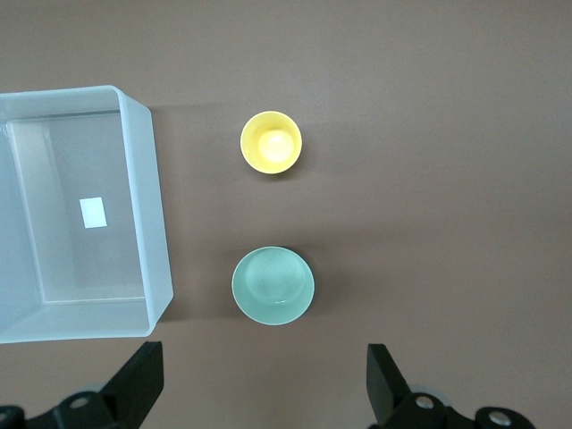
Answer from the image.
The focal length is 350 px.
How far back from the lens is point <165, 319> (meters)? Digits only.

0.567

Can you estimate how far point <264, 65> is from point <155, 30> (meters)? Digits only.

0.164

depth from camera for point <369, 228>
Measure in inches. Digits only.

20.9

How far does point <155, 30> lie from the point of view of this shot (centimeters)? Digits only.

49.2

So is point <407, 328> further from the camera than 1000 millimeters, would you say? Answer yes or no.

no

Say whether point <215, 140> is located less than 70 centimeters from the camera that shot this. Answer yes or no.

yes

